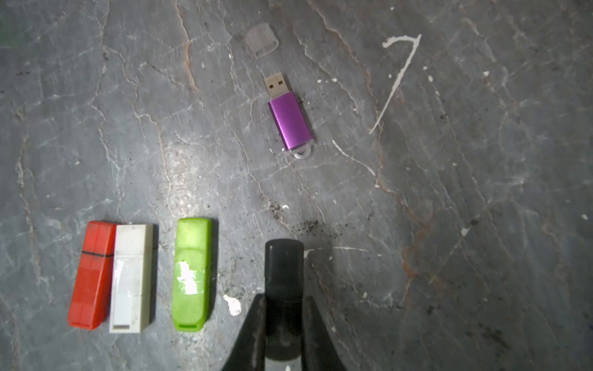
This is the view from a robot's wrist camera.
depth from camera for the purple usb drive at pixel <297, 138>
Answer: 12.4 cm
